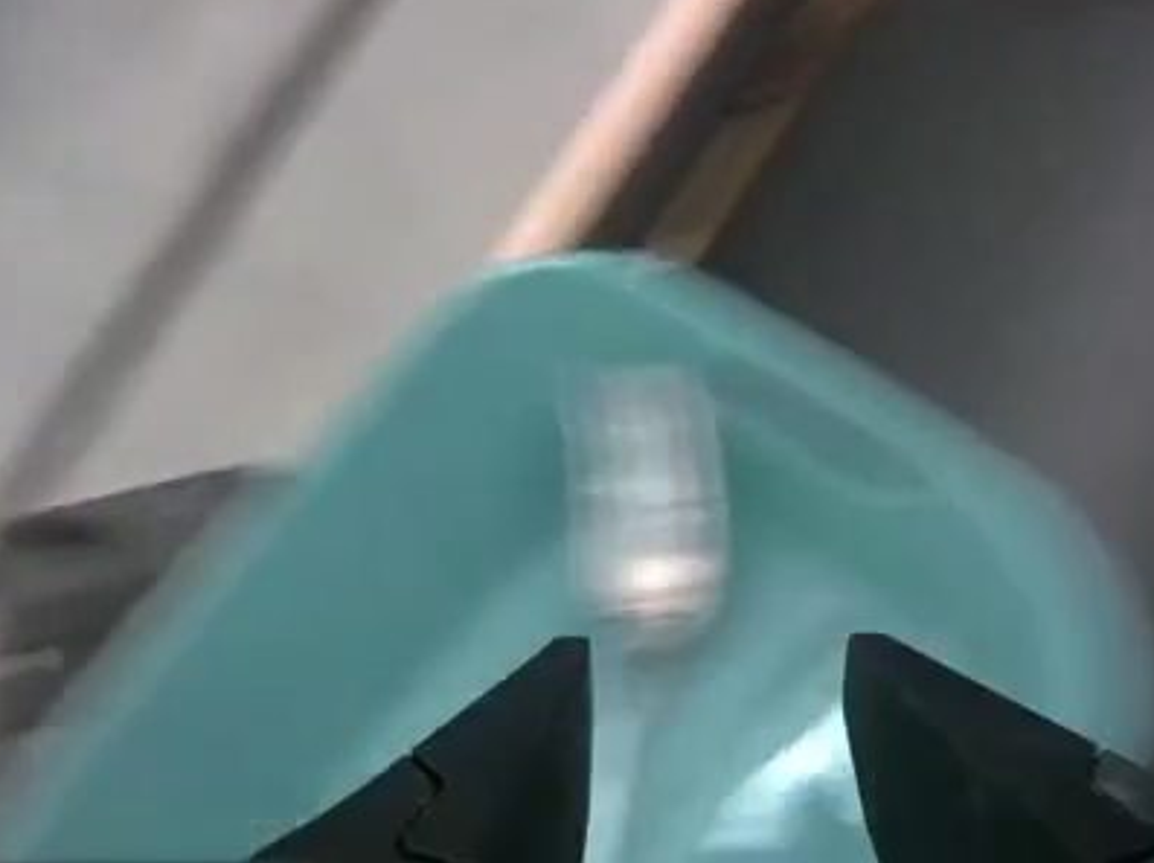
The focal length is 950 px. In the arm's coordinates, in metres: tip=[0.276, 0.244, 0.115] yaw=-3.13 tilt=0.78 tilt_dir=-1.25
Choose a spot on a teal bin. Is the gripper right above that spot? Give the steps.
Teal bin: at (422, 652)
Where the gripper would land: (821, 781)
Error right in the image: about -0.094 m
Error up in the image: about 0.033 m
Image right, in the arm's axes = (cos(yaw), sin(yaw)) = (cos(-3.13), sin(-3.13)) = (-1.000, -0.012)
Image up, in the arm's axes = (-sin(yaw), cos(yaw)) = (0.012, -1.000)
Move = error right * image right + error up * image up = -0.094 * (-1.000, -0.012) + 0.033 * (0.012, -1.000) = (0.094, -0.032) m
Target = tip + move = (0.276, 0.244) + (0.094, -0.032) = (0.370, 0.212) m
Distance to move = sqrt(0.094^2 + (-0.032)^2) = 0.099 m
Lined up (within 0.02 m)? 0.099 >= 0.02, so no
